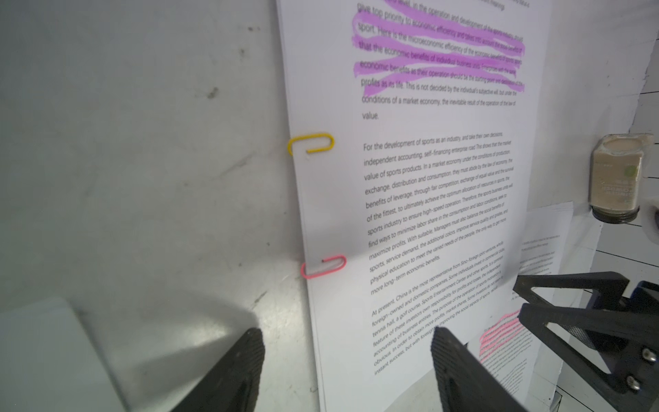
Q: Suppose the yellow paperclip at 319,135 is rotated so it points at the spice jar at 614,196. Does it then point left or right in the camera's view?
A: Right
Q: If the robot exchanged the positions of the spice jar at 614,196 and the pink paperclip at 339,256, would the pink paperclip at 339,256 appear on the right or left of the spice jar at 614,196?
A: Right
